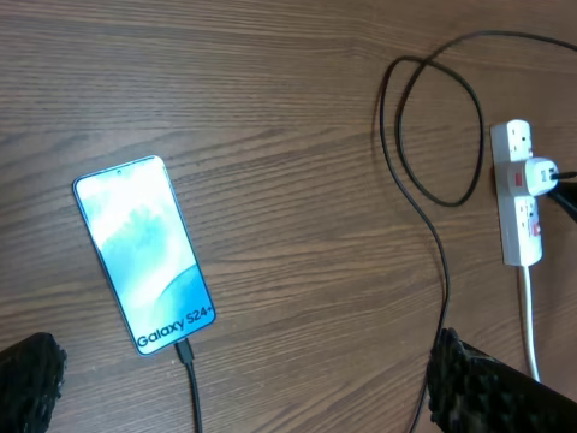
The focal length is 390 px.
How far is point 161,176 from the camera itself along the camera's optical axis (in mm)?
325

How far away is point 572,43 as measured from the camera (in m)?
0.716

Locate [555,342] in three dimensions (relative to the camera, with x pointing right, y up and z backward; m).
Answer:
(0.435, -0.206, -0.677)

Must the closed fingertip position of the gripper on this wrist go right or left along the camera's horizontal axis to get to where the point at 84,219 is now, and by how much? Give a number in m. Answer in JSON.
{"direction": "left", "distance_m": 0.151}

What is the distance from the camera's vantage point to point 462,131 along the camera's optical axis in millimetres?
555

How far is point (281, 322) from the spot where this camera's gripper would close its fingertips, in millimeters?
313

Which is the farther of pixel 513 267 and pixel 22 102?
pixel 513 267

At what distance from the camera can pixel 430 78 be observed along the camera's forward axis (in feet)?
1.712

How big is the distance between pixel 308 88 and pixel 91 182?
241 mm

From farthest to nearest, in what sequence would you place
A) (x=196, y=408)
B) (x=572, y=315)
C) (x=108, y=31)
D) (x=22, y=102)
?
(x=572, y=315)
(x=196, y=408)
(x=108, y=31)
(x=22, y=102)

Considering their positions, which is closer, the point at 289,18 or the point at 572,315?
the point at 289,18

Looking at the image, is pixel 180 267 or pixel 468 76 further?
pixel 468 76

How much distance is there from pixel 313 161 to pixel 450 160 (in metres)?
0.223

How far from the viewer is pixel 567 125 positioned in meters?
0.703

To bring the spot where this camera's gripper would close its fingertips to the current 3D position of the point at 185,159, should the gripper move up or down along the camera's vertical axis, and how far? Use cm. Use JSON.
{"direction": "up", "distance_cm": 8.6}

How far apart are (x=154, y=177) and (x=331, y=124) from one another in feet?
0.678

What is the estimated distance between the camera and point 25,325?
0.910 feet

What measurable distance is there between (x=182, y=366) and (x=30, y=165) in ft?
0.691

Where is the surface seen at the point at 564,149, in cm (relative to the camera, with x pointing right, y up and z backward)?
(46.0, 11.2, -69.7)

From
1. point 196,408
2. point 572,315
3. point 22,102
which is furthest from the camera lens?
point 572,315

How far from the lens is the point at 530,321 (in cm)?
62.0

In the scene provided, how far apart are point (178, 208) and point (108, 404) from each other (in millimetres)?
173

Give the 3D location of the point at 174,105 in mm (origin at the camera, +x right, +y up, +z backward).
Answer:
(-102, 100, -342)

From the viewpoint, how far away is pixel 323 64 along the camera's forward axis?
1.413 ft

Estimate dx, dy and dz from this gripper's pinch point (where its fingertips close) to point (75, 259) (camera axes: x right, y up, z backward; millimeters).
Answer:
(-160, 0, -202)

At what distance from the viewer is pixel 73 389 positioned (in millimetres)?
294

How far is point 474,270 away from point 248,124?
38.5 centimetres
